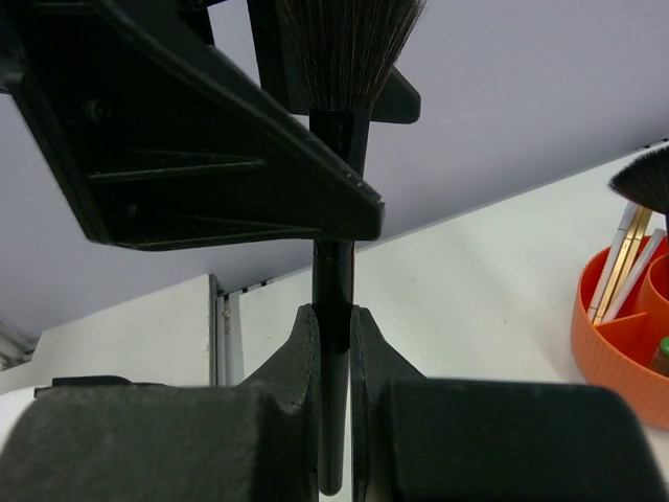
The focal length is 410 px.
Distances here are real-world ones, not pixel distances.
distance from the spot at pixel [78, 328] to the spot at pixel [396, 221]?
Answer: about 49.2 centimetres
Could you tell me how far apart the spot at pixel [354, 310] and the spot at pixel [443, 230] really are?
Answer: about 45.3 centimetres
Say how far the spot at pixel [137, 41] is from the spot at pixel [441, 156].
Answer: about 52.1 centimetres
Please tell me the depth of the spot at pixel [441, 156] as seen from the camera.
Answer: about 56.5 centimetres
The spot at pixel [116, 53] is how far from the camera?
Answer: about 9.6 centimetres
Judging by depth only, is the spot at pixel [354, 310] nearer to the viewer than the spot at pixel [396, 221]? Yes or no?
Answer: yes
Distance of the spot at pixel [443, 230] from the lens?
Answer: about 56.9 centimetres
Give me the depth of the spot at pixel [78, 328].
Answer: about 59.4 centimetres
